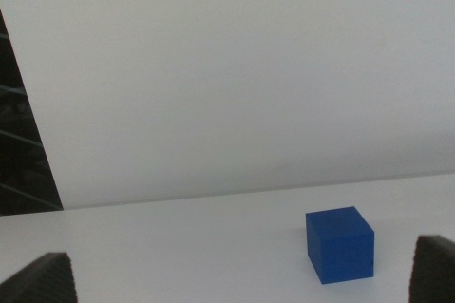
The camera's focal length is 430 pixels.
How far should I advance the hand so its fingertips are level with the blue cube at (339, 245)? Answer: Something like 9.3 in.
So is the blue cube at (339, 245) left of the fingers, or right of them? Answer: Right, that's it.
